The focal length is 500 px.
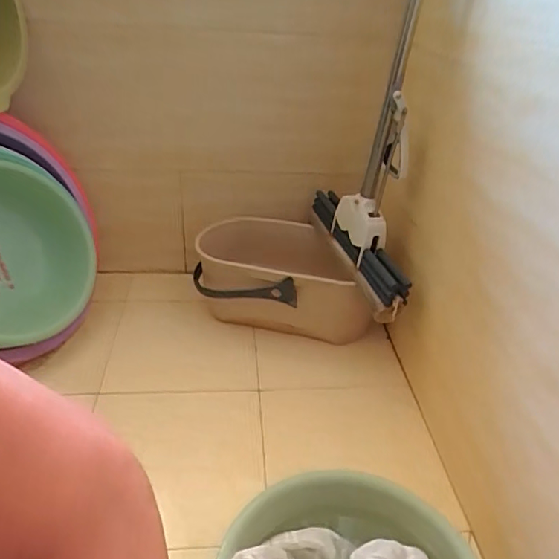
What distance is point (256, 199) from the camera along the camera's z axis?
1192 mm

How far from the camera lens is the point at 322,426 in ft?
3.004

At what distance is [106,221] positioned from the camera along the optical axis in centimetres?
126.8

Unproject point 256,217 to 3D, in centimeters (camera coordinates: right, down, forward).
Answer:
(-5.5, -15.0, 120.5)

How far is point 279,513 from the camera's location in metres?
0.633

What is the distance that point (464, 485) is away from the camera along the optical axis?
0.752 metres

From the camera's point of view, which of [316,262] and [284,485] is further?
[316,262]

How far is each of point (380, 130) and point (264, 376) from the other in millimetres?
524

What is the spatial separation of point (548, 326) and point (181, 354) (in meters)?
0.697

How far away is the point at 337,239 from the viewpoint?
106.2 centimetres

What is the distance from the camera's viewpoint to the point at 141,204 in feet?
4.122

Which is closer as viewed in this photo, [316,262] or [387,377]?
[387,377]

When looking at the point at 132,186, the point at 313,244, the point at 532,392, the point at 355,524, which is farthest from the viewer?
the point at 132,186

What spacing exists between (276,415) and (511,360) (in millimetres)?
435

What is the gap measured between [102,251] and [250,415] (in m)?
0.612

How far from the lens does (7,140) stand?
0.995 metres

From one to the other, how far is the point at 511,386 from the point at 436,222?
0.334 metres

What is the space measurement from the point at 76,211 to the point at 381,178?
0.644 m

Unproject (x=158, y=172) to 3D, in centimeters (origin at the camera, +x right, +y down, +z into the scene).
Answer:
(-30.0, -26.5, 123.7)

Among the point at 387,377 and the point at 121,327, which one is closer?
the point at 387,377

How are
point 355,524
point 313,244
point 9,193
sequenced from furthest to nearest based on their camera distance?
point 313,244
point 9,193
point 355,524

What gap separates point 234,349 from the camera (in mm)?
1043

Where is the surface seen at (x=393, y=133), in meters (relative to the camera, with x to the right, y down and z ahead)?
(0.212, -0.271, 0.925)
